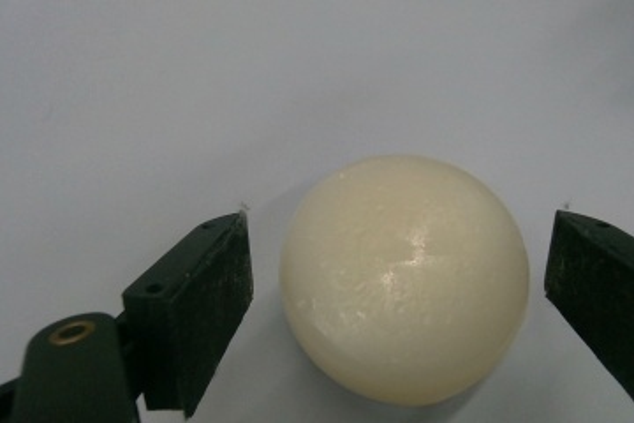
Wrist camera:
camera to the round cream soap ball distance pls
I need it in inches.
3.7 inches.
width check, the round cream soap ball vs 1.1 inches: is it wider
Yes.
